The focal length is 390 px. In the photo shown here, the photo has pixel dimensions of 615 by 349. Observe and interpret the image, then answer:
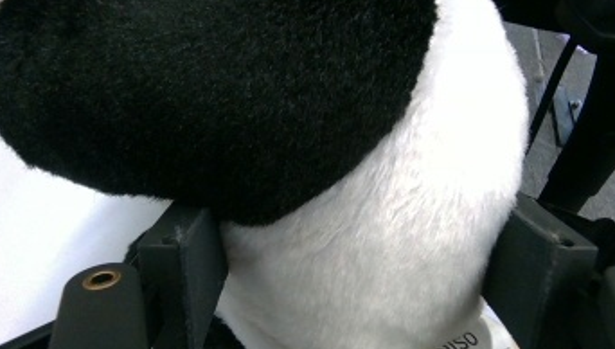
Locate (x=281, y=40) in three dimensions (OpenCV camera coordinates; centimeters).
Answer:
(-0.6, -2.9, 8.4)

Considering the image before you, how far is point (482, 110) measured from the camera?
0.076 metres

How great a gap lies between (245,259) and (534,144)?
1377 millimetres

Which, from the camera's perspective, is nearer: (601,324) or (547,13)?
(601,324)

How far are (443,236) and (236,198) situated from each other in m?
0.042

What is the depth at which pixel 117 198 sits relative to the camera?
0.213 metres

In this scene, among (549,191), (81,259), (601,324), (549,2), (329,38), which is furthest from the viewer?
(549,2)

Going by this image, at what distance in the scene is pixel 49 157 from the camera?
0.073 m

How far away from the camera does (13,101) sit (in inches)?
2.66

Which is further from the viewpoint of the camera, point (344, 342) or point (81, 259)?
point (81, 259)

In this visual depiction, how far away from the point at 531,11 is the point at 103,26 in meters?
1.512

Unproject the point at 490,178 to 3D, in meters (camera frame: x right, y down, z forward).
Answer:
(0.037, 0.001, 0.078)

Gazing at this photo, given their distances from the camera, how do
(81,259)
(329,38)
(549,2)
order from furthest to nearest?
(549,2), (81,259), (329,38)

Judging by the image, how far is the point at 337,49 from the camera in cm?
8.4

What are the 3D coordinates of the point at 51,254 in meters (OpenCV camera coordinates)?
(-0.126, 0.039, 0.192)

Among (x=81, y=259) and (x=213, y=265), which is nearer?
(x=213, y=265)

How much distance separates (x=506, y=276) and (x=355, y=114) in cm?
4.7

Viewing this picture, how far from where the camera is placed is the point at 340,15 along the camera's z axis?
70 millimetres

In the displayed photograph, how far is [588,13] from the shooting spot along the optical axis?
0.337 meters

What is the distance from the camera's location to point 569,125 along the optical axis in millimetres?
1279

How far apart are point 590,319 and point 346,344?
0.153ft

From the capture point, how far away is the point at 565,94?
4.510 ft

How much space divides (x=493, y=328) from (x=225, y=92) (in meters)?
0.080
